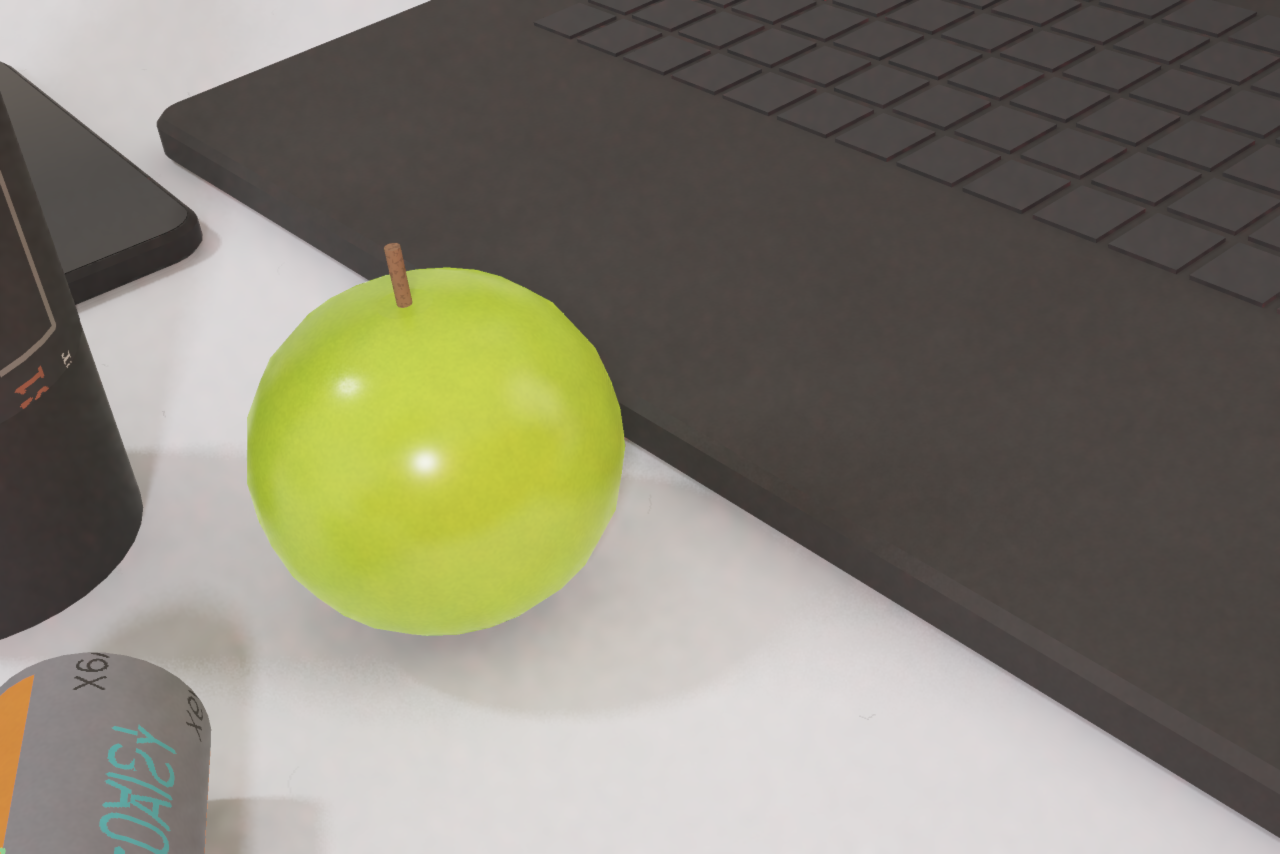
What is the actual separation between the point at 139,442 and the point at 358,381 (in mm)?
108

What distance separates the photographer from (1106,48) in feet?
1.386

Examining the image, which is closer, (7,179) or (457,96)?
(7,179)

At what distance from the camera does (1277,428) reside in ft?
0.968

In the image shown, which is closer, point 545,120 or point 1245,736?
point 1245,736

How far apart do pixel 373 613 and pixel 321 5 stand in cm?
31.3

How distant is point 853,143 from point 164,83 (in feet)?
0.707

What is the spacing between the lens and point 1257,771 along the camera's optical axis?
237 millimetres

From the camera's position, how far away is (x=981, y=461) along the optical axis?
29.7 cm

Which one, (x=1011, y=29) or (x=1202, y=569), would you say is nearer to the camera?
(x=1202, y=569)

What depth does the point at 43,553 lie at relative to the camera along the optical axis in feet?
0.995

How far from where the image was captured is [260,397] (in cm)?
27.5

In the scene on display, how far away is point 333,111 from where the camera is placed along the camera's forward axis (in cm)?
44.3

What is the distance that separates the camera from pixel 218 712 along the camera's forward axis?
0.285m

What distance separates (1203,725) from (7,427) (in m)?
0.194

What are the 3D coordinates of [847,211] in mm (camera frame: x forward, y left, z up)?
(372, -44, 46)

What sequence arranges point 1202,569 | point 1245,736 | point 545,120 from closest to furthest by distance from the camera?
point 1245,736 < point 1202,569 < point 545,120

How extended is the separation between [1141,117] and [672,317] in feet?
0.406

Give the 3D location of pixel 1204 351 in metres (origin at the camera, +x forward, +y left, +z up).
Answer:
(0.316, -0.102, 0.014)

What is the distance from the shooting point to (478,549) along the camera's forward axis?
0.263 m

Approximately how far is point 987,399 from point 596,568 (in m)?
0.076

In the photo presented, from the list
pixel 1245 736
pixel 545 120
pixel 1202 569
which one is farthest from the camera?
pixel 545 120

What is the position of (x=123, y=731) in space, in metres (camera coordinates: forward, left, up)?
(0.239, 0.071, -0.042)
